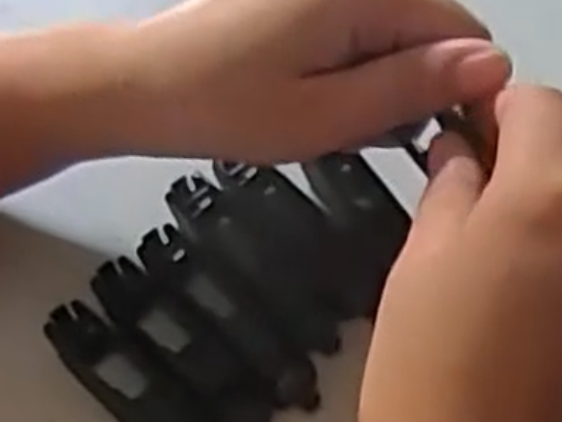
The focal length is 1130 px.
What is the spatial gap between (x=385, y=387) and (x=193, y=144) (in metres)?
0.099

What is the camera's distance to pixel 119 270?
1.195 ft

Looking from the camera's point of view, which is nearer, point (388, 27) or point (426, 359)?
point (426, 359)

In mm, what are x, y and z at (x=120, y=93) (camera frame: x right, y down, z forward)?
(-45, -33, 320)

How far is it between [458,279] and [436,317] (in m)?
0.010

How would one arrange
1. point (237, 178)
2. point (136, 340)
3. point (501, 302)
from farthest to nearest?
point (237, 178), point (136, 340), point (501, 302)

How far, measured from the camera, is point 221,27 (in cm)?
31.2

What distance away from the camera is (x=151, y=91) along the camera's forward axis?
1.040 ft

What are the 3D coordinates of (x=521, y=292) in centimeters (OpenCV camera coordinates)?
(5.3, 1.8, 24.7)

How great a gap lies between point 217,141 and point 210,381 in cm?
7.5

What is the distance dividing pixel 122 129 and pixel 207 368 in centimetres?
7.7

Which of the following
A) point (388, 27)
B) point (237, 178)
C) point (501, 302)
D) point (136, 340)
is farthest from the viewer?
point (237, 178)

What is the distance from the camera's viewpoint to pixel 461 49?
30.6 cm

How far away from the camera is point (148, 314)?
0.360 m

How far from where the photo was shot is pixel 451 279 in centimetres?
26.0

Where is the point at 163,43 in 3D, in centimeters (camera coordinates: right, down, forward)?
(-3.3, -4.7, 32.0)

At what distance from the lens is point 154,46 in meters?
0.320

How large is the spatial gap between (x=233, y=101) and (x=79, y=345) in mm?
96

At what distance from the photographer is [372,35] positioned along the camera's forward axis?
306 mm

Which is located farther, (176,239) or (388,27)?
(176,239)

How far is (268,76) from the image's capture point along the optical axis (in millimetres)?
306

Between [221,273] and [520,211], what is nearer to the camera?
[520,211]

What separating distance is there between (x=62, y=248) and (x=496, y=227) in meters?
0.179
